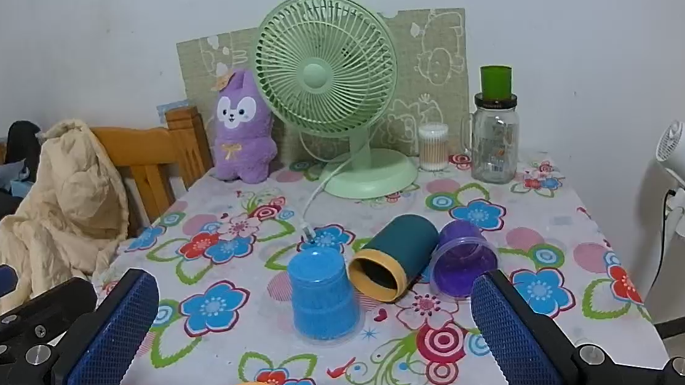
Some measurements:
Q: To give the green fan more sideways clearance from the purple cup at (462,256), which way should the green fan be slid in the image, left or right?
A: left
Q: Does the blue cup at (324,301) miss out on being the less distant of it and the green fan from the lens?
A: no
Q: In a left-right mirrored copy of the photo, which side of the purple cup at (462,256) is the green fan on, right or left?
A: right
